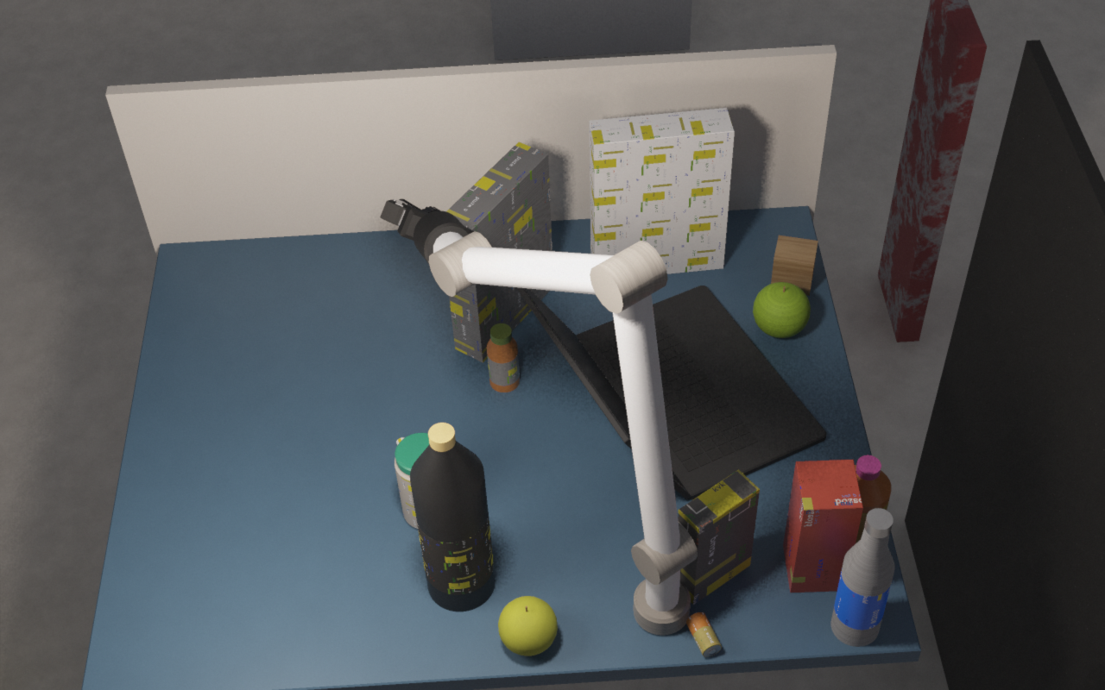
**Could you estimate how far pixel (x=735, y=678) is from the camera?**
2.86 m

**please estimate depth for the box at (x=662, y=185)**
2.15 m

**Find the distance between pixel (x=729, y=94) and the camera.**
2.21 m

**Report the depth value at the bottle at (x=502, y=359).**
2.09 m

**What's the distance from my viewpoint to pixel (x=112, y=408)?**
3.36 m

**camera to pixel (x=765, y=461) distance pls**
2.03 m

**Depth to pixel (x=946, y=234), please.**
3.66 m

